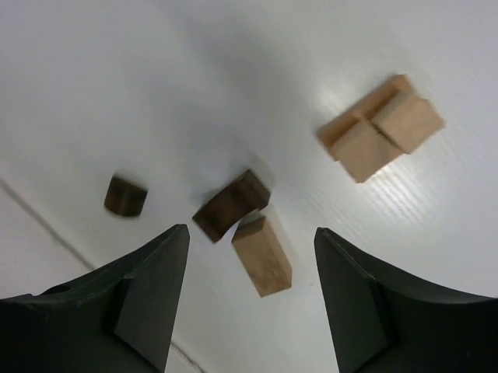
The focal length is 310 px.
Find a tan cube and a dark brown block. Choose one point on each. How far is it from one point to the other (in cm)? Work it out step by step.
Tan cube: pixel (254, 241), depth ≈ 25.0 cm
Dark brown block: pixel (244, 196), depth ≈ 24.7 cm
Difference in the image plane ≈ 3.8 cm
Depth difference = 25.0 − 24.7 = 0.3 cm
Straight-line distance = √(difference in the image plane² + depth difference²) = √(3.8² + 0.3²) = 3.8 cm
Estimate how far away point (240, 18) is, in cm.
22.9
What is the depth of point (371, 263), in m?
0.097
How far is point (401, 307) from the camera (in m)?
0.063
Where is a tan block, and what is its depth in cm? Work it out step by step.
Pixel: (408, 120)
Opposite edges: (389, 101), (426, 138)
Span in the image = √((426 − 389)² + (138 − 101)²) = 52 px
Physical span ≈ 3.4 cm
Distance = focal length × physical span ÷ span in the image = 310 × 3.4 ÷ 52 = 20.3 cm
